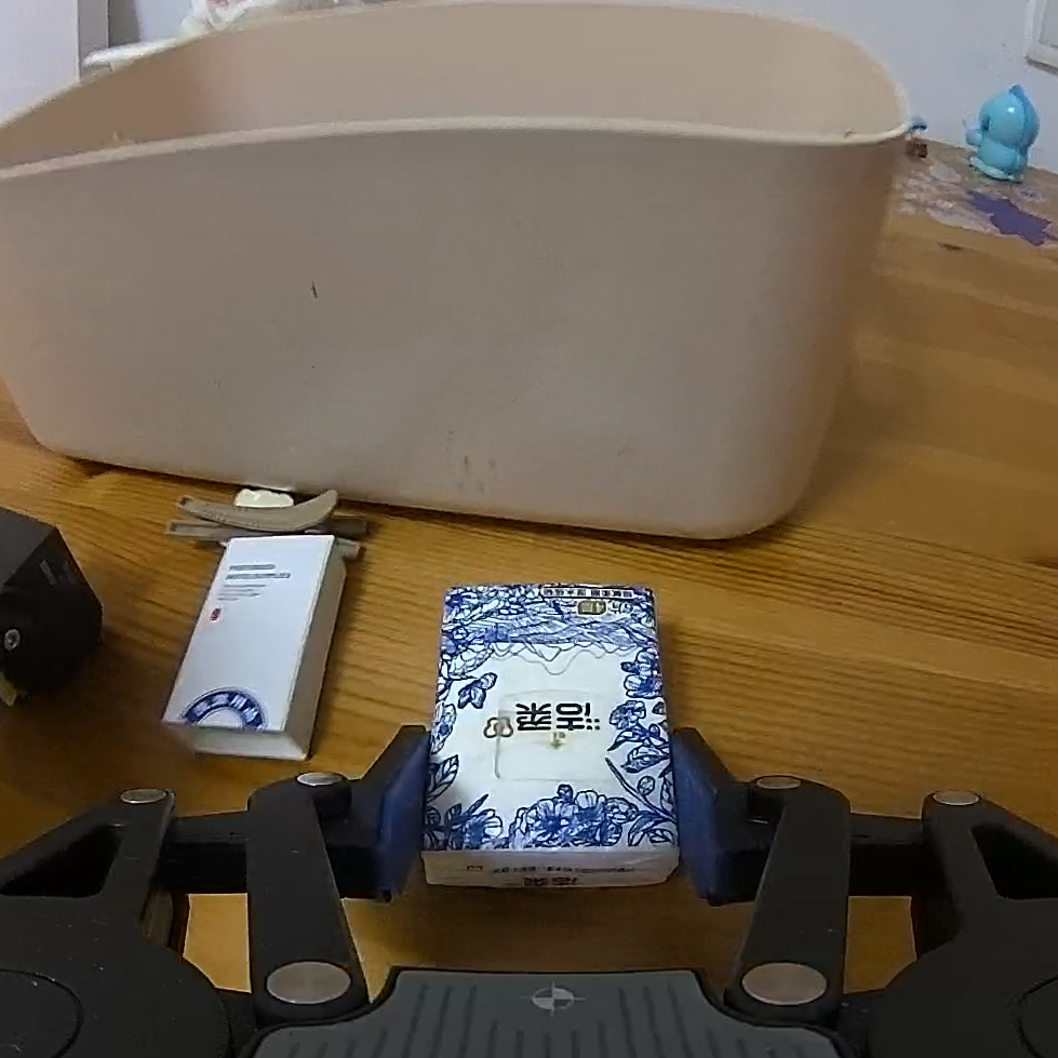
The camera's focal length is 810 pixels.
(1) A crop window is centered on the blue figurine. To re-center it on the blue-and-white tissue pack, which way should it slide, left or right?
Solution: Left
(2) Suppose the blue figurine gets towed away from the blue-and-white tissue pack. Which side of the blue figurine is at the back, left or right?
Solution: Left
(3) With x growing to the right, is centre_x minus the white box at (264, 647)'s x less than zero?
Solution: No
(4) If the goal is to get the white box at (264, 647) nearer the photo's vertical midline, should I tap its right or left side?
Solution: Left
